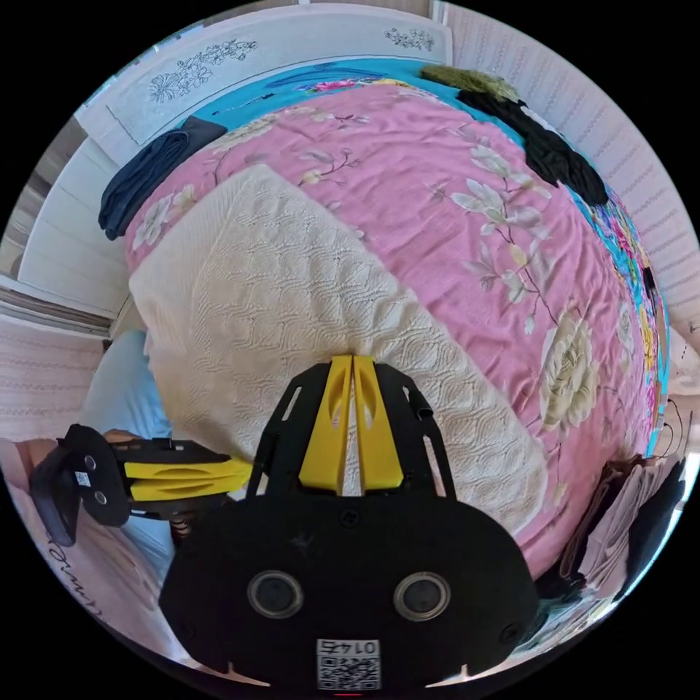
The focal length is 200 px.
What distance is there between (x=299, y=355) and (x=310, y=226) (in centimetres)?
16.3

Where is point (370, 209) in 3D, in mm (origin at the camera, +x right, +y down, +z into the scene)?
(26, -194, 230)

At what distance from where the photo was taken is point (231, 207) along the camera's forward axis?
0.229 metres

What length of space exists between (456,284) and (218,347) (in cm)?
30.2

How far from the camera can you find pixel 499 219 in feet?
0.787

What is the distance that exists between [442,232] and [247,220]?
269 mm

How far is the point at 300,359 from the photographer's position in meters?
0.204

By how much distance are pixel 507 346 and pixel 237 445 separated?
34.9cm

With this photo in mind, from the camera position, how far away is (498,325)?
215 millimetres

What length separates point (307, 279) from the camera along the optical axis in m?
0.218

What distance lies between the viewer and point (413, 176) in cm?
23.7

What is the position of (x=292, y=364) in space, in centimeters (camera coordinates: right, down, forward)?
(-6.0, 0.8, 20.4)

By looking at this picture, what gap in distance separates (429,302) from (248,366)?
0.214 meters

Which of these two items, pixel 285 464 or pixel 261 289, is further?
pixel 261 289

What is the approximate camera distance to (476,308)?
0.722 ft

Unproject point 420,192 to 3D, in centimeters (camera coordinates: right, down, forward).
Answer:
(10.3, -24.2, 23.6)

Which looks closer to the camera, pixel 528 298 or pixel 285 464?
pixel 285 464

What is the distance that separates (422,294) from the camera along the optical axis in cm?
21.9

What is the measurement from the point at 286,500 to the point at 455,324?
0.229 meters

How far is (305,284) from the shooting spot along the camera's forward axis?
21.7 centimetres
